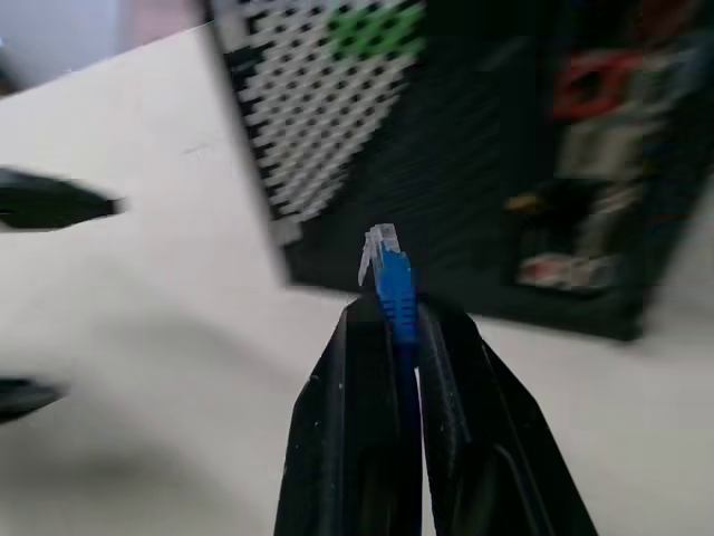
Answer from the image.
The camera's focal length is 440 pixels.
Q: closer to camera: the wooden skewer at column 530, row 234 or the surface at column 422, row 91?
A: Wooden skewer not found
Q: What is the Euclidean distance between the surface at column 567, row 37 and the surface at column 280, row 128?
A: Approximately 118 mm
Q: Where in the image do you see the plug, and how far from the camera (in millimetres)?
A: column 379, row 248, 100 mm
